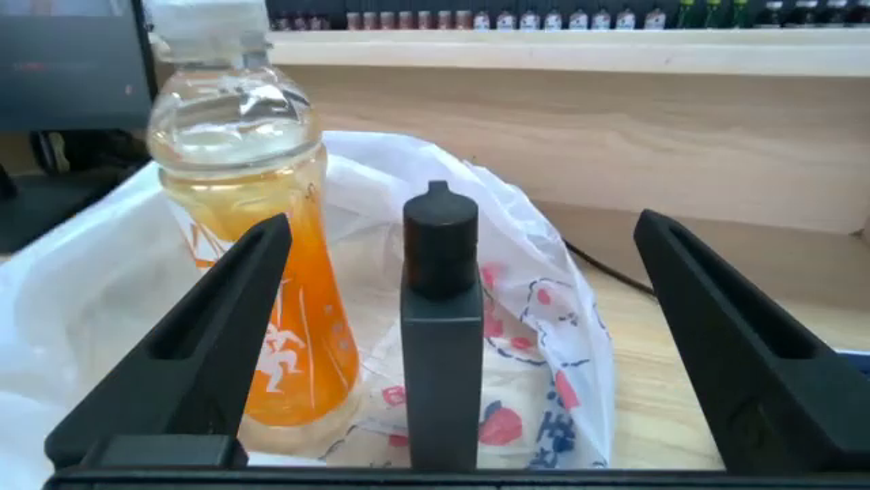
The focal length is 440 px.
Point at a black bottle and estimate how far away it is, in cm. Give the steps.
Position in the image: (442, 293)
Endpoints: (401, 326), (481, 326)
Apparent size = 481 − 401 = 80 px
Actual size ≈ 3.1 cm
Distance from the camera = focal length × actual size / apparent size = 440 × 3.1 / 80 = 17.1 cm
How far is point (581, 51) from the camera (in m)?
0.312
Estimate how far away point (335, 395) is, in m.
0.231
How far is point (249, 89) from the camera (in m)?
0.157
